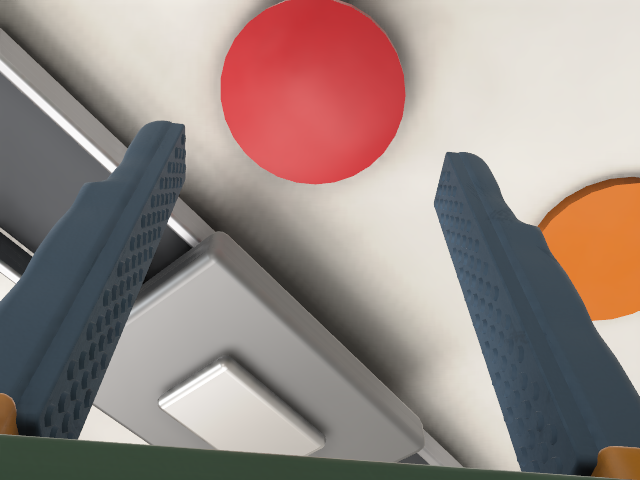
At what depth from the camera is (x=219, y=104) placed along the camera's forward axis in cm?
24.3

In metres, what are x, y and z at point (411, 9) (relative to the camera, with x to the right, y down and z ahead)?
(0.034, -0.085, 0.223)

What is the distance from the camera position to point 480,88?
0.240 meters

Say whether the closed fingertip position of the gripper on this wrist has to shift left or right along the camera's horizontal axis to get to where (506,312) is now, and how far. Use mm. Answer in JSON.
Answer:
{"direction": "right", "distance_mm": 36}

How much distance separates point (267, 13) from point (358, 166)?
6.6cm

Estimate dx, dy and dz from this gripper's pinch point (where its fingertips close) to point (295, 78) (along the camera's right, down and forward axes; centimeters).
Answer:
(-0.7, -3.9, 5.4)

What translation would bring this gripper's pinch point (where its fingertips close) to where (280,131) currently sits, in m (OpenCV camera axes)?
(-0.013, -0.021, 0.064)

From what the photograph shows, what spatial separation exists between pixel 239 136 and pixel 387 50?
6.5cm

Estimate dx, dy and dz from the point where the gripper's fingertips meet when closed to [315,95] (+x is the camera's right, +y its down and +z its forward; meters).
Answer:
(0.000, -0.033, 0.057)

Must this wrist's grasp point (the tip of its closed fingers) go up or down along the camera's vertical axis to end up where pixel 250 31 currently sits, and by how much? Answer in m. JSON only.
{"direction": "up", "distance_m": 0.055}

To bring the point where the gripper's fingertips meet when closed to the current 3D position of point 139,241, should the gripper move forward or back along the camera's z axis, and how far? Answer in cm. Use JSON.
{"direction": "back", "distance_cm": 4.8}

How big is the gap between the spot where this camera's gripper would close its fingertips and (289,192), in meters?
0.099

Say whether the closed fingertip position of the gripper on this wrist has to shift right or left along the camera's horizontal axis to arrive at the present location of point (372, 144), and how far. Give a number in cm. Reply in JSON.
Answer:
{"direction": "right", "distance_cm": 2.2}

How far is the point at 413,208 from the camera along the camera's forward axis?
26.9 cm

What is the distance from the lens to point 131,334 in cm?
25.2

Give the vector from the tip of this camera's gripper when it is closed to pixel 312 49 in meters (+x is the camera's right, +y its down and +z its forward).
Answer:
(-0.001, -0.048, 0.049)

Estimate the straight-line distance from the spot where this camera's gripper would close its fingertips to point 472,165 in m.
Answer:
0.043

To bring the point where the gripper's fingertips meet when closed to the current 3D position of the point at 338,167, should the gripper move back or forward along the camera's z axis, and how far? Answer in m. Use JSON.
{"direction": "forward", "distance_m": 0.070}

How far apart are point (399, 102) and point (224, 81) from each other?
0.066 meters

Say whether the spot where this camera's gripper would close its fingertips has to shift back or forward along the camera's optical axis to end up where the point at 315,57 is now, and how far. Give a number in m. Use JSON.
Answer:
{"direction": "forward", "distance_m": 0.051}
